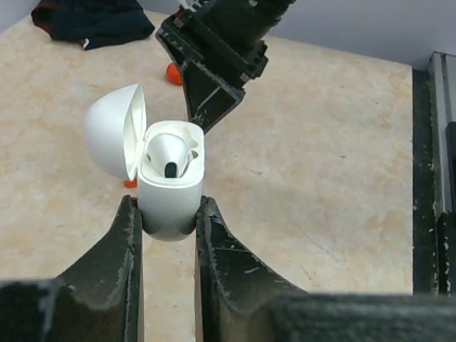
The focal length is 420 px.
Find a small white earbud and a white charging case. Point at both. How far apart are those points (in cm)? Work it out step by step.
Small white earbud: pixel (169, 155), depth: about 12.4 cm
White charging case: pixel (116, 134), depth: about 12.1 cm
Offset across the image: about 1.6 cm
Depth offset = 12.4 - 12.1 = 0.3 cm
Straight-line distance = sqrt(offset across the image^2 + depth offset^2) = sqrt(1.6^2 + 0.3^2) = 1.6 cm
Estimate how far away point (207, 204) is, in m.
0.141
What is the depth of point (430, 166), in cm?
55.8
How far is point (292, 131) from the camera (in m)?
0.583
